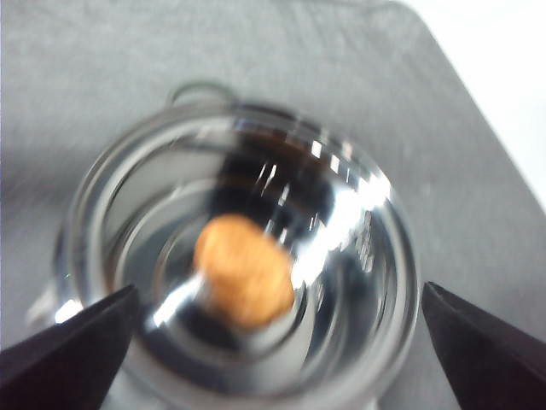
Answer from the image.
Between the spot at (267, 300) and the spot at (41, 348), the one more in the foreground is the spot at (41, 348).
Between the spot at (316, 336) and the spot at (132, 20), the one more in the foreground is the spot at (316, 336).
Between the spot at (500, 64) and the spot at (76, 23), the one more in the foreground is the spot at (76, 23).
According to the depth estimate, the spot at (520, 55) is 60.5 centimetres from the camera.
